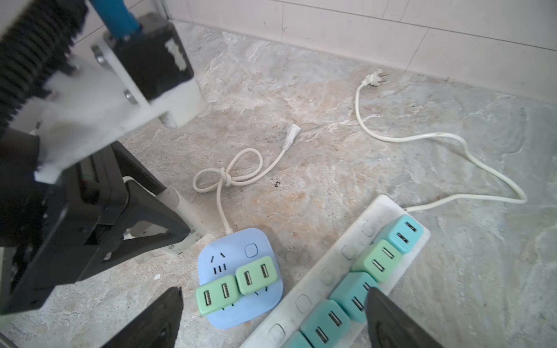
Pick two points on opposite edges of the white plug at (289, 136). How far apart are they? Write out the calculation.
Physical size ≈ 4.8 cm
Edge pixels: (282, 148), (296, 125)
Apparent size = √((296 - 282)² + (148 - 125)²) = 27 px
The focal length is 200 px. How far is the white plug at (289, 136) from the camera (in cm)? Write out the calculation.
Depth = focal length · physical size / apparent size = 200 · 4.8 / 27 = 35.6 cm
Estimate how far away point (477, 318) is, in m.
0.244
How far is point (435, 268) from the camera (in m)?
0.271
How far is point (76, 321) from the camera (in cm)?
25.7
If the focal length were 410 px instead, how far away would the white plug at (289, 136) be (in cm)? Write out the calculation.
Depth = focal length · physical size / apparent size = 410 · 4.8 / 27 = 72.9 cm
